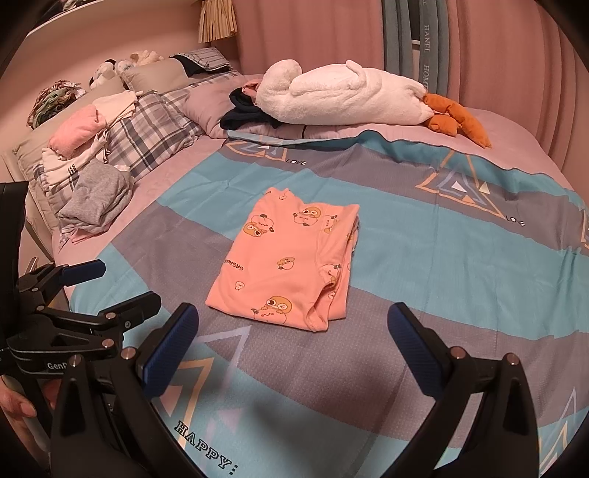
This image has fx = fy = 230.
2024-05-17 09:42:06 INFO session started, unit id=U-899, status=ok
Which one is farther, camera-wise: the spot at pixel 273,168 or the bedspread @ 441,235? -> The spot at pixel 273,168 is farther.
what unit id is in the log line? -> U-899
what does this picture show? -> it shows black grippers over a striped bed with a folded cartoon-print cloth on it and soft toys and laundry around the edges.
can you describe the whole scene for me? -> a bed with a wide-striped teal and grey cover has a folded, cartoon-print piece of fabric lying in the middle. plush toys, pillows and rumpled clothes or blankets are piled around the far and left edges, with pink curtains behind. black gripper parts with dark blue pads reach in from the bottom, and another black gripper and part of a hand show at the left.
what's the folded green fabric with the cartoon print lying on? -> the folded cartoon-print fabric is actually coral orange, not green, and it's lying on the striped bed cover.
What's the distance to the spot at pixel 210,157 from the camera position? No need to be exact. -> About 24 in.
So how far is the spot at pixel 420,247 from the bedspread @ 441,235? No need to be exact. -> About 2 in.
